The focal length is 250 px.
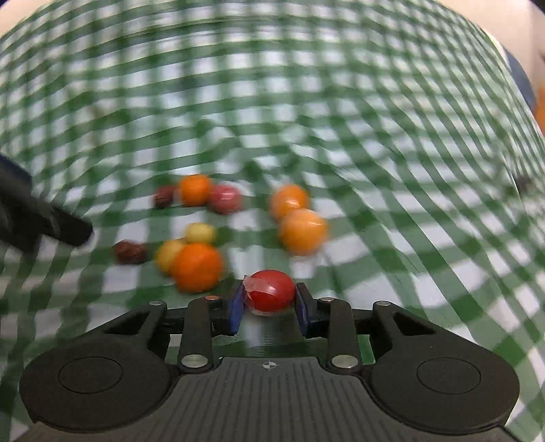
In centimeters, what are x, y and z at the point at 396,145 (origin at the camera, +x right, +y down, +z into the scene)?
(18.6, -12.2, 33.0)

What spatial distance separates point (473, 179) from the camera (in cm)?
29.5

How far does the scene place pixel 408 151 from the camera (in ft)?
1.064

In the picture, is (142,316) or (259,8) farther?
(259,8)

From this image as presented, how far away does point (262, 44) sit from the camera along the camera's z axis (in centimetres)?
37.2

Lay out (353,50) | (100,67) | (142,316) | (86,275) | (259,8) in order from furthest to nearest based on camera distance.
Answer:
1. (353,50)
2. (259,8)
3. (100,67)
4. (86,275)
5. (142,316)

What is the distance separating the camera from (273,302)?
0.127m

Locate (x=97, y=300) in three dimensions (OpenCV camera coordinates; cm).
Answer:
(-13.1, 5.6, 15.4)

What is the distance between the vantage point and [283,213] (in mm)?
225

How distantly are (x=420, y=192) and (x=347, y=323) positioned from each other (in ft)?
0.841

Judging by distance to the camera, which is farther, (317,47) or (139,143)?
(317,47)

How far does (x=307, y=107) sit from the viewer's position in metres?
0.392

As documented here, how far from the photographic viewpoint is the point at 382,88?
0.402 metres

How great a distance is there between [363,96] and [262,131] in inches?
7.96

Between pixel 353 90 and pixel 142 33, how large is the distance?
0.400m

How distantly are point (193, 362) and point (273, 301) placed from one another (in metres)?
0.074

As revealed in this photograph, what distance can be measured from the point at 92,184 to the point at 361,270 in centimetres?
35.9

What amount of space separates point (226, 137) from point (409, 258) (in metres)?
0.272

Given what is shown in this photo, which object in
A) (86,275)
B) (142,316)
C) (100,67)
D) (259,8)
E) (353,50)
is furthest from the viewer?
(353,50)

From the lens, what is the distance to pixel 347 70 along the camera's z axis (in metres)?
0.393

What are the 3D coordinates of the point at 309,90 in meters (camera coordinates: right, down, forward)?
(0.068, -0.238, 0.394)

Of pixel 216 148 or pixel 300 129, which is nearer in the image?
pixel 216 148

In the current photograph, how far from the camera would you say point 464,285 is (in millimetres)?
161
